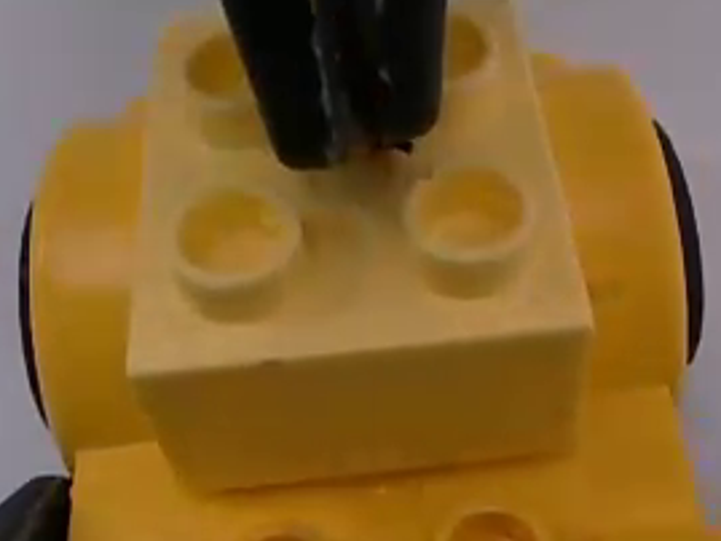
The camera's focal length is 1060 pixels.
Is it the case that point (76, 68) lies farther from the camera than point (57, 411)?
yes
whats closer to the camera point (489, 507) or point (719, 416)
point (489, 507)
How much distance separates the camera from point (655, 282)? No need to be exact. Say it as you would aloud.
four inches
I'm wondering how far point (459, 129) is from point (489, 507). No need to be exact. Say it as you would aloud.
one inch
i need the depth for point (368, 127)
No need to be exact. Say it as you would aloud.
three inches
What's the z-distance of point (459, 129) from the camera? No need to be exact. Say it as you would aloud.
three inches
